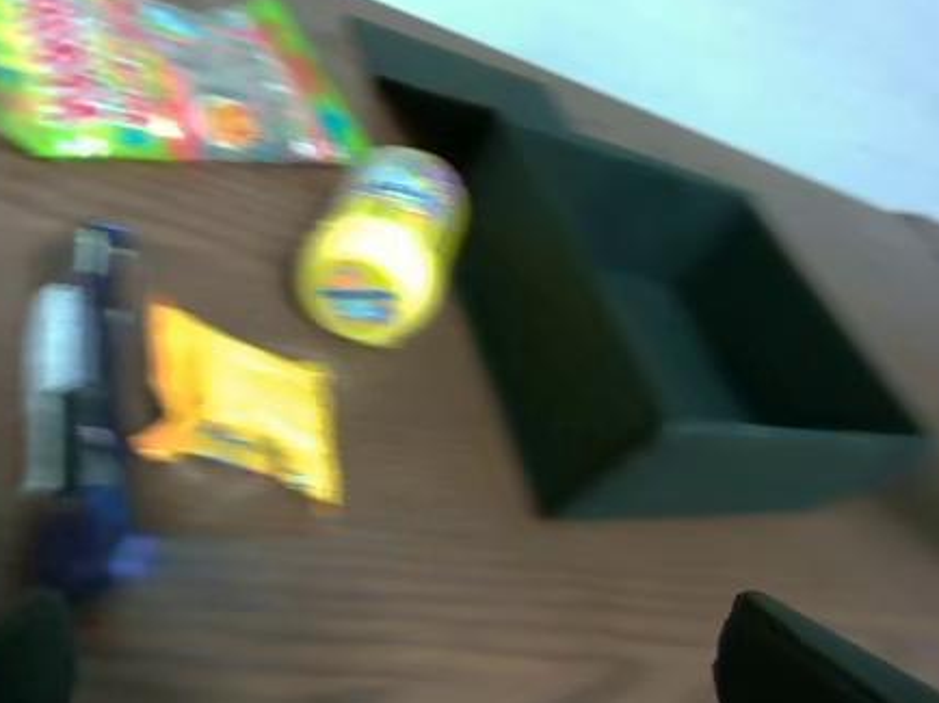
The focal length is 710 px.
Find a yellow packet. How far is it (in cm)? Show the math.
Pixel: (247, 399)
Edge pixels: (149, 379), (332, 426)
Apparent size = √((332 - 149)² + (426 - 379)²) = 189 px
Real size ≈ 6.4 cm
Distance from the camera = focal length × real size / apparent size = 710 × 6.4 / 189 = 24.0 cm
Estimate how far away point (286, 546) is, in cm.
24.5
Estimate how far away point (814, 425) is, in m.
0.394
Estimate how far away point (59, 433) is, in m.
0.208
